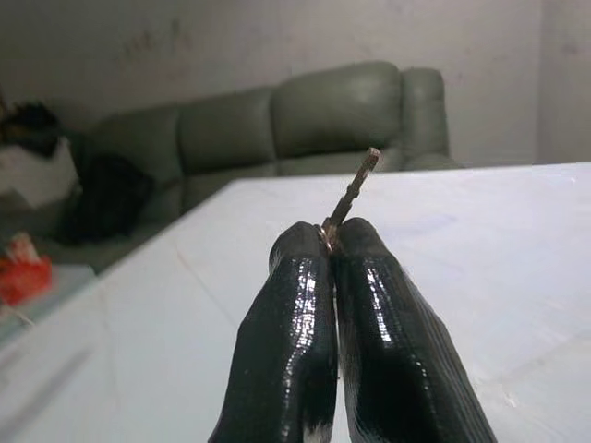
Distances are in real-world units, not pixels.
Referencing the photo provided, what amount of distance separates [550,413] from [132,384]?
0.954 feet

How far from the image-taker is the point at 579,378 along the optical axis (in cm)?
23.7

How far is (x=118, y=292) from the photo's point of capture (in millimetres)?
450

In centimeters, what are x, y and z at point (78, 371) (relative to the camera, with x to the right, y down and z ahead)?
(-18.8, 13.3, 32.5)

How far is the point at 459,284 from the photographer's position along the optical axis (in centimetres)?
35.3

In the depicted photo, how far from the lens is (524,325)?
0.288 meters

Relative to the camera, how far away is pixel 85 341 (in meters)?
0.364

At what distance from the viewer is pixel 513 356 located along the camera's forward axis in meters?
0.262

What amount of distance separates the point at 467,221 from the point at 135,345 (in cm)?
40.6

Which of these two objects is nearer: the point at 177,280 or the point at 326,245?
the point at 326,245

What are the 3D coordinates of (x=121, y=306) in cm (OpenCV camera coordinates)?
(-19.2, 9.8, 41.6)

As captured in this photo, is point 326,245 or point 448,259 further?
point 448,259

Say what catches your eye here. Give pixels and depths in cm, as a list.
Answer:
- small metal key (355, 188): 12.3 cm

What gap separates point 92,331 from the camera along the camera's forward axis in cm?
37.8

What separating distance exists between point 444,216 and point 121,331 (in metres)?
0.414

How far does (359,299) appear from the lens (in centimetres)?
6.8

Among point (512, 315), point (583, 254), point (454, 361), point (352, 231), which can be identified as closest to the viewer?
point (454, 361)

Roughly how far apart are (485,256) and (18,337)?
49.8 centimetres
